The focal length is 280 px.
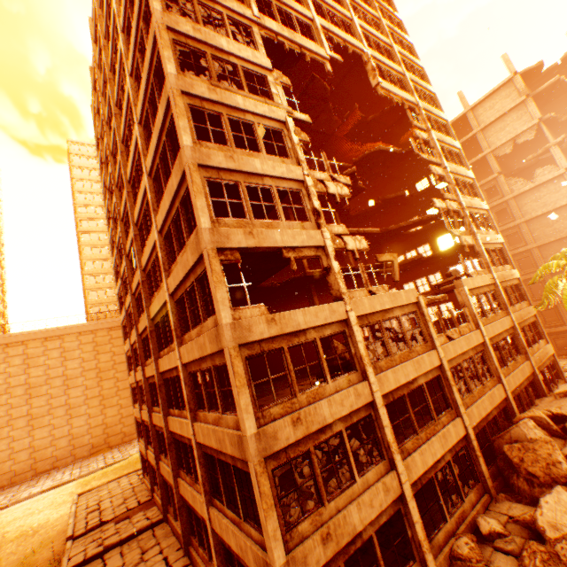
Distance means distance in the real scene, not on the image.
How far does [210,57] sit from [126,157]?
10293 mm

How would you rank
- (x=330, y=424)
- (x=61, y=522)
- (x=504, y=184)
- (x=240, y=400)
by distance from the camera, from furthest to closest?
(x=504, y=184) → (x=61, y=522) → (x=330, y=424) → (x=240, y=400)

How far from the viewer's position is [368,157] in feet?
73.0

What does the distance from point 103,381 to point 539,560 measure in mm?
49171

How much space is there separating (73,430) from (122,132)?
135ft

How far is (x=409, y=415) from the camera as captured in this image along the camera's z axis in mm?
11125

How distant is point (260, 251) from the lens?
32.8 ft

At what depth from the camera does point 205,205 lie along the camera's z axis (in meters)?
8.97

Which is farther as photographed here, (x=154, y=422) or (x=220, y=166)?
(x=154, y=422)

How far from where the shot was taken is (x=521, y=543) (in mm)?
9516

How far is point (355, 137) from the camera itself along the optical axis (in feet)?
81.8

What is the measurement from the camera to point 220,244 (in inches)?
346

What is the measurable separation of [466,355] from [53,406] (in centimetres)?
4929

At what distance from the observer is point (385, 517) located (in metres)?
8.98

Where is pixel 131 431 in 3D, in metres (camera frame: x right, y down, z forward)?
(-22.78, 22.25, 42.50)

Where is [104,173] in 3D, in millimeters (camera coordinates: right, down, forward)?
(-18490, -11368, 29219)

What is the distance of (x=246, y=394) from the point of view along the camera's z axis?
7.73 metres

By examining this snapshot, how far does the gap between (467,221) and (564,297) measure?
7.58m

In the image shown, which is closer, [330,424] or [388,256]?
[330,424]

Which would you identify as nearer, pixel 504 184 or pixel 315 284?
pixel 315 284

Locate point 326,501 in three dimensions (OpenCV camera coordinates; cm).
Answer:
(123, 624, 810)

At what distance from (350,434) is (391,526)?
12.0ft

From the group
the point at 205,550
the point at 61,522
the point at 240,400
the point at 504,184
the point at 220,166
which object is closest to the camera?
the point at 240,400
